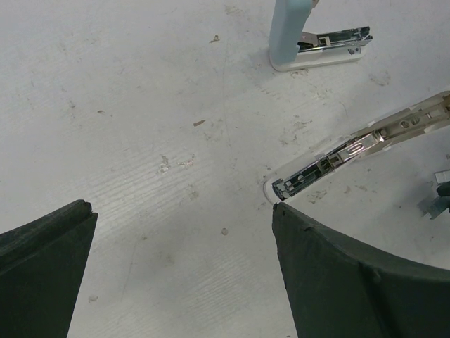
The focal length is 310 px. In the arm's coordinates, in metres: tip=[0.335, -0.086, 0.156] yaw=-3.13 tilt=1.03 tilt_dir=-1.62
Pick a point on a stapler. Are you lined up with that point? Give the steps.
Stapler: pixel (337, 47)
Going straight down, the gripper lands at: (171, 211)
Gap right in the image ≈ 0.162 m
Gap up in the image ≈ 0.165 m
Image right, in the arm's axes = (cos(yaw), sin(yaw)) = (cos(-3.13), sin(-3.13)) = (-1.000, -0.012)
Image up, in the arm's axes = (-sin(yaw), cos(yaw)) = (0.012, -1.000)
Move = gap right × image right + gap up × image up = 0.162 × (-1.000, -0.012) + 0.165 × (0.012, -1.000) = (-0.160, -0.167) m
Target = tip + move = (0.335, -0.086) + (-0.160, -0.167) = (0.175, -0.253) m
Length of the move = √((-0.160)² + (-0.167)²) = 0.231 m
Lined up (within 0.02 m)? 0.231 ≥ 0.02, so no
